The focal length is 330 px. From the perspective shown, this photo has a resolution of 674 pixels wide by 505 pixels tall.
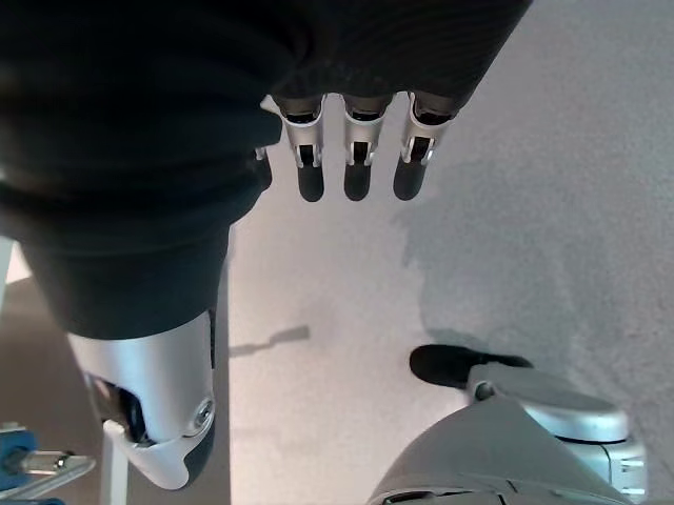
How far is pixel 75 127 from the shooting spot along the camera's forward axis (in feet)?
0.14

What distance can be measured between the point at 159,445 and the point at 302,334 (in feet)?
1.82

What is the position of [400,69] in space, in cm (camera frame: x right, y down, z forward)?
(2.0, -4.9, 8.3)

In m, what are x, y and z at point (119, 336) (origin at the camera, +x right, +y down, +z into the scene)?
(-0.037, 0.013, 0.062)

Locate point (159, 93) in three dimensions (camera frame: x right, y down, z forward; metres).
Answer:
(-0.022, -0.024, 0.045)

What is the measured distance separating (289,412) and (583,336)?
51.4 cm

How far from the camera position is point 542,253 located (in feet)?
1.85

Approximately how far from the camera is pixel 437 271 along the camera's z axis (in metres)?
0.60

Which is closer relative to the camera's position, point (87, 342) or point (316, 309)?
point (87, 342)

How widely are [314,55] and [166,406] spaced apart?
8.4 centimetres

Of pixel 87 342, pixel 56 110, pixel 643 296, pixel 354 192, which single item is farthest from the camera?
pixel 643 296

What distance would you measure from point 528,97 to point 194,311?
767mm

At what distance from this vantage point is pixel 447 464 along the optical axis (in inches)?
7.68

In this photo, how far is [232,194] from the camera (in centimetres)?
6.0

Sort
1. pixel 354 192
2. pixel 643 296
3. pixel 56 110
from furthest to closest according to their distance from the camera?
1. pixel 643 296
2. pixel 354 192
3. pixel 56 110

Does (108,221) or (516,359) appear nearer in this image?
(108,221)

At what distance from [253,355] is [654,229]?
2.381 feet

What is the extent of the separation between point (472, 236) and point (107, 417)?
619 millimetres

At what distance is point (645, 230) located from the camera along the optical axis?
0.53m

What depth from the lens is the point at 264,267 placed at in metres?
0.71

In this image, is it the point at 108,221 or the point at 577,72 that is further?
the point at 577,72

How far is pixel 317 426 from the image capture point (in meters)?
0.61

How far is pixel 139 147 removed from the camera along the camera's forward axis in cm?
4.6
